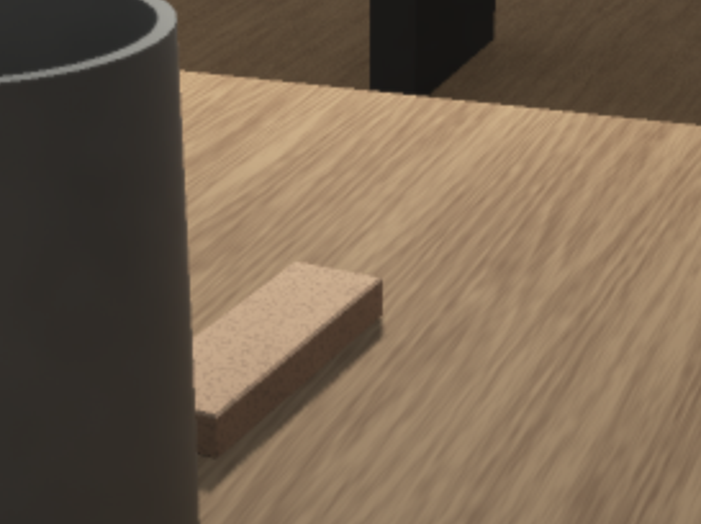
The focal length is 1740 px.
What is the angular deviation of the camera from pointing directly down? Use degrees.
67°

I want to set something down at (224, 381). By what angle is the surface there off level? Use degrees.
0°

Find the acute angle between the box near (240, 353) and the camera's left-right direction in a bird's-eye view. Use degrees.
63°

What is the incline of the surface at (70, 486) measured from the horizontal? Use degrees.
89°

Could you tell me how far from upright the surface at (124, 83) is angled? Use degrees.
0°

